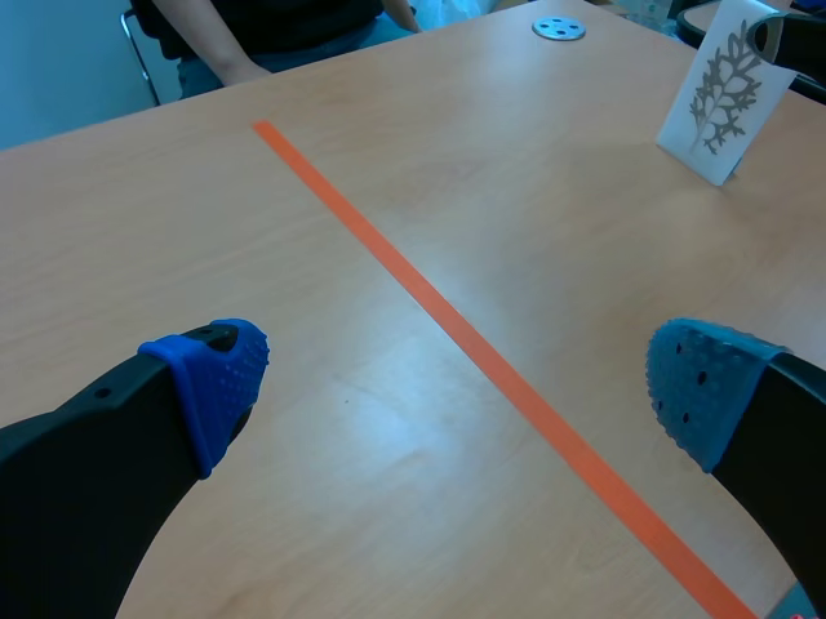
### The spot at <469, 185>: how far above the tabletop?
Its height is 0.0 cm.

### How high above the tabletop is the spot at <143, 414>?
Its height is 23.0 cm.

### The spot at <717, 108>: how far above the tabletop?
It's 6.4 cm up.

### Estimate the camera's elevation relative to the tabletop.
The camera is at 30.4 cm.

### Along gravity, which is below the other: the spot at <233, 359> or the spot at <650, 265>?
The spot at <650, 265> is lower.

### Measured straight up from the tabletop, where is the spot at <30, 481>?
It's 24.1 cm up.

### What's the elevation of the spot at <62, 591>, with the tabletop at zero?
It's 22.7 cm up.

